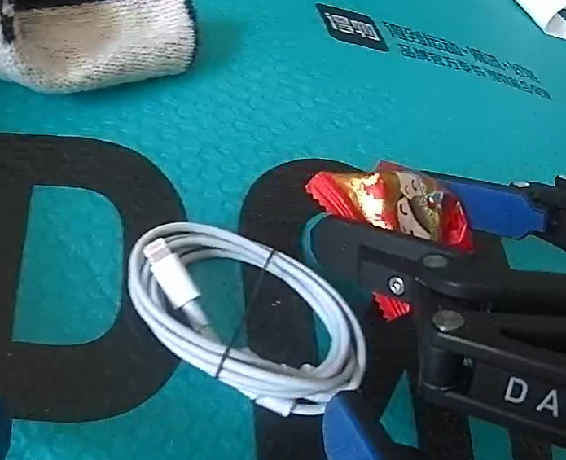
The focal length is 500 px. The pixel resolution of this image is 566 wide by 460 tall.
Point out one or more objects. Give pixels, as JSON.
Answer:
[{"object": "coiled white cable", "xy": [246, 320]}]

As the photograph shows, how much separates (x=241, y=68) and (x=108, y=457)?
6.87 inches

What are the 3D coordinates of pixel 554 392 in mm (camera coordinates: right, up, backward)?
(57, -31, -87)

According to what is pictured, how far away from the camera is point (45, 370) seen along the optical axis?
0.416ft

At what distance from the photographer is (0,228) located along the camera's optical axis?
145 millimetres

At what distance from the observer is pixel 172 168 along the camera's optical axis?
0.595 feet

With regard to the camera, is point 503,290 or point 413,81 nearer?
point 503,290

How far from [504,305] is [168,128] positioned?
13.9 cm

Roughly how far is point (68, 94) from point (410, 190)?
0.136 m

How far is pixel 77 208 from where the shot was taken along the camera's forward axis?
6.26 inches

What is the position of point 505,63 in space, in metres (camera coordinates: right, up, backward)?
(0.172, 0.122, -0.336)

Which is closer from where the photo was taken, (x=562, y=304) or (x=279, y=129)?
(x=562, y=304)

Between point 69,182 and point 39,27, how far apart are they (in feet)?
0.242

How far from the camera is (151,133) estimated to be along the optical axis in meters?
0.187

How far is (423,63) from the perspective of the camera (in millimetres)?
285

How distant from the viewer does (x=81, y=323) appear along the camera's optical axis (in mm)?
139

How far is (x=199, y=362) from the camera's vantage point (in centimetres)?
13.5

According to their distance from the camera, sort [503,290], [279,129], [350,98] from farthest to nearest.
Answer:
[350,98] → [279,129] → [503,290]
